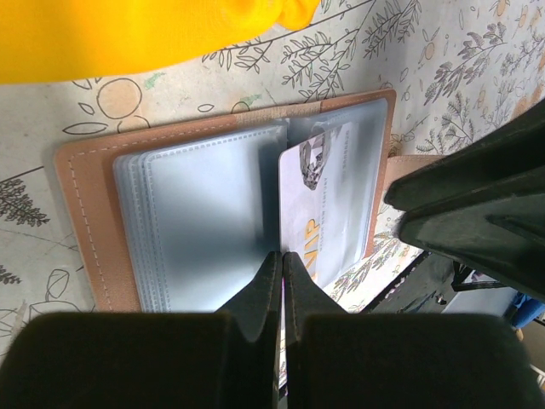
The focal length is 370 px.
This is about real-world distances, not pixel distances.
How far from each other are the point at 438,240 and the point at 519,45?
235 mm

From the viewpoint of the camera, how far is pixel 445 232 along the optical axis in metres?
0.146

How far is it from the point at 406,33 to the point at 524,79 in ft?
0.693

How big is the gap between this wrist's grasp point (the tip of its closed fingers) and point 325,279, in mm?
56

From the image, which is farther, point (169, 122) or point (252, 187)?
point (252, 187)

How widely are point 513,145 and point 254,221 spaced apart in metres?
0.117

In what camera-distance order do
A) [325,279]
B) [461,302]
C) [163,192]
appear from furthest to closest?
1. [461,302]
2. [325,279]
3. [163,192]

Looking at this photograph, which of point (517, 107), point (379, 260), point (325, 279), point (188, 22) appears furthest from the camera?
point (517, 107)

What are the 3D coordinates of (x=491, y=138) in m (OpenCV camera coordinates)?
(0.098, -0.029, 0.158)

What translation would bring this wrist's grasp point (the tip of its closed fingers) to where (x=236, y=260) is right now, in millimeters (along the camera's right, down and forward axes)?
(-20, 2, 1)

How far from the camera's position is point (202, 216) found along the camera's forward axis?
0.132 metres

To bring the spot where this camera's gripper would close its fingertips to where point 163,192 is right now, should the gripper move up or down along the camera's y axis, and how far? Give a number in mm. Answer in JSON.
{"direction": "up", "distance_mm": 24}

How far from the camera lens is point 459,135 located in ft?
0.886

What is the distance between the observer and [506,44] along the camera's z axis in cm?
26.7

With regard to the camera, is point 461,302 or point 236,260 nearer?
point 236,260

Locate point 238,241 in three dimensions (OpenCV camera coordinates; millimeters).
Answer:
(-13, 15, 147)

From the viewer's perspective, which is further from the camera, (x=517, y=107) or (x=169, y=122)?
(x=517, y=107)

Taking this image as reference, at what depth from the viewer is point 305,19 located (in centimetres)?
11.7

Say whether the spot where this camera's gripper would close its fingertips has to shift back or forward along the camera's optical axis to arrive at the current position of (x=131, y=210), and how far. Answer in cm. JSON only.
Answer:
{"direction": "back", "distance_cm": 3.3}

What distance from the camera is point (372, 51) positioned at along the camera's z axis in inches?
6.76

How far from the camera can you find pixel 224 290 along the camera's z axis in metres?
0.152

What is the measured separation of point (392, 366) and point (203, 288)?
0.398 feet

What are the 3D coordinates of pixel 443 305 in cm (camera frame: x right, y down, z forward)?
(18.5, 11.0, 38.5)

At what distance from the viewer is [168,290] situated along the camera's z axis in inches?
5.31

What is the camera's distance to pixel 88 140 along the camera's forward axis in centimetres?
10.6

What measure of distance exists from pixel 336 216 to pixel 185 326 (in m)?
0.151

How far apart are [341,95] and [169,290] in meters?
0.112
